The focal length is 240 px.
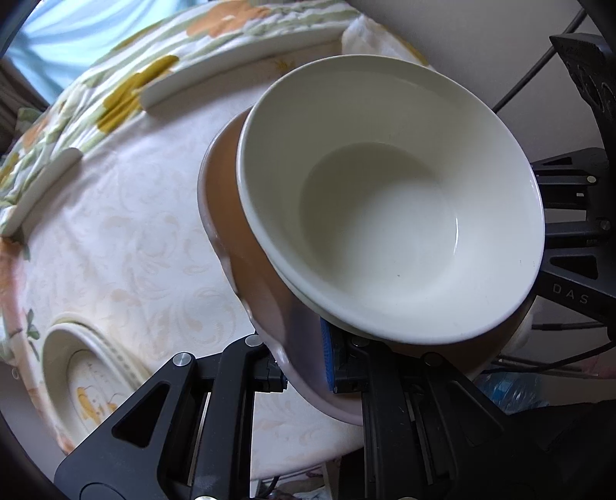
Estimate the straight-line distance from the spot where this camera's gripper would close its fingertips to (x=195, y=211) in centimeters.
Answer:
12.0

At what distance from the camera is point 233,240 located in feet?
0.268

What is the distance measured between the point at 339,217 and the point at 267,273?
1.72 inches

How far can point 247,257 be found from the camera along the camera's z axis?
0.272 ft

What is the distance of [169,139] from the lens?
0.642 ft

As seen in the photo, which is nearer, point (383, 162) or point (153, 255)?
point (383, 162)

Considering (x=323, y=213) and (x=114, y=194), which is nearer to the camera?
(x=323, y=213)

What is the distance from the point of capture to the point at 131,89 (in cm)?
43.7

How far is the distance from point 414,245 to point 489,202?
0.146ft

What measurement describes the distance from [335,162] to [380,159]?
0.024 metres

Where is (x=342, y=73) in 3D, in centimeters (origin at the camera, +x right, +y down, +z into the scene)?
(1.4, -7.1, 8.5)

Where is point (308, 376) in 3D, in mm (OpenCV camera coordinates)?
(0, 48, 72)

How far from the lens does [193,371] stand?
0.211ft

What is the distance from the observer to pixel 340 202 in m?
0.110

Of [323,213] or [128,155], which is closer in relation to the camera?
[323,213]

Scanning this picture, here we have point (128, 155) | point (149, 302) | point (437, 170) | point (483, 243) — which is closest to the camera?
point (483, 243)

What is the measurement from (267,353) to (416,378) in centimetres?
5.4

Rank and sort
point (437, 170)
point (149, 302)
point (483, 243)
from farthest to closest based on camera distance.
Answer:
1. point (149, 302)
2. point (437, 170)
3. point (483, 243)

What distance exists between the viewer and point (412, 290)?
98 mm

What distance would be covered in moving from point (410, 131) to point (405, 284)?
0.251 ft

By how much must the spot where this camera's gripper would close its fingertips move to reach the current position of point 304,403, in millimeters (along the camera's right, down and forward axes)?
(-3, 91, 17)

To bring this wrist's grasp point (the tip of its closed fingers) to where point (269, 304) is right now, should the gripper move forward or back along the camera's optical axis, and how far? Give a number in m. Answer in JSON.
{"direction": "back", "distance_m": 0.049}

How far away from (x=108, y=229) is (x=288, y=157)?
204 mm

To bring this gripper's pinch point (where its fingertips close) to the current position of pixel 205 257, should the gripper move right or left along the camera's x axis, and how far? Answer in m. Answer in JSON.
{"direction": "left", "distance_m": 0.080}

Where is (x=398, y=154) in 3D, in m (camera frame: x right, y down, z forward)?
(0.048, -0.044, 0.115)

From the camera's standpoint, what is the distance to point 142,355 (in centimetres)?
14.7

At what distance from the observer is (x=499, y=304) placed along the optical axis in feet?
0.190
